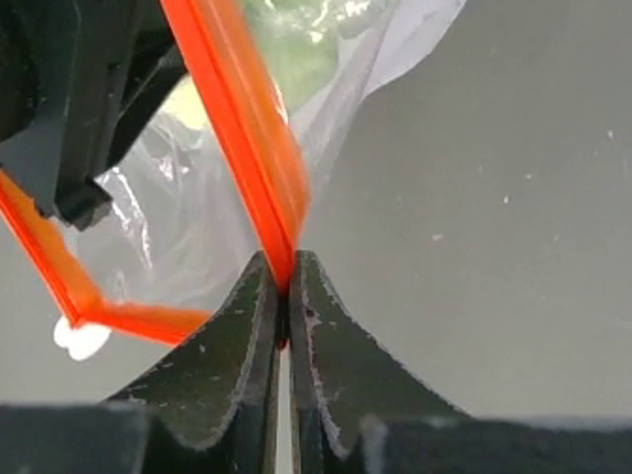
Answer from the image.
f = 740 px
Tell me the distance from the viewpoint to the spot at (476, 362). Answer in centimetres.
32 centimetres.

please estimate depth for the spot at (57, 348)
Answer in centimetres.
39 centimetres.

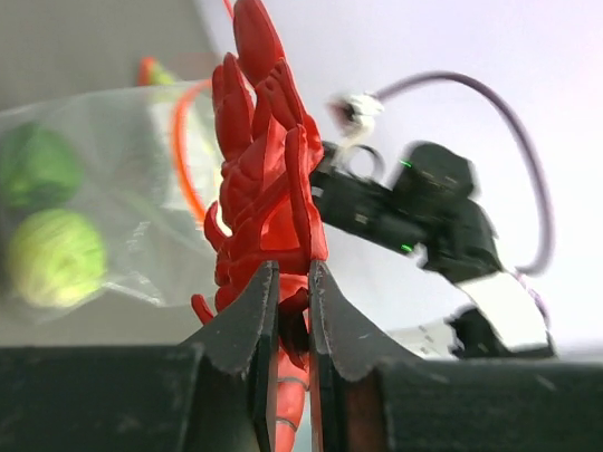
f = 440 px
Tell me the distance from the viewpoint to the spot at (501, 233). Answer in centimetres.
88 centimetres.

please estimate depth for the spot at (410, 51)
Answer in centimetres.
83 centimetres.

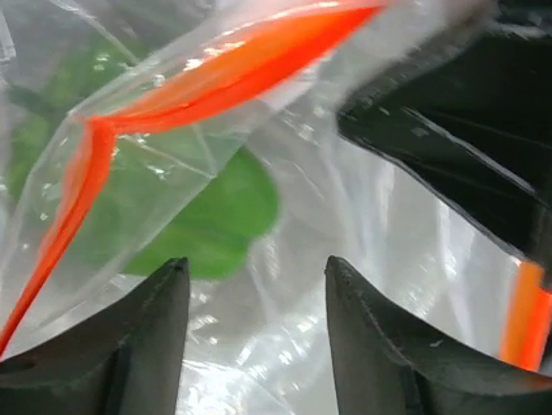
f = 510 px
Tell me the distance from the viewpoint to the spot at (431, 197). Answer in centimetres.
29 centimetres.

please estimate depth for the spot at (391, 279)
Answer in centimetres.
29 centimetres.

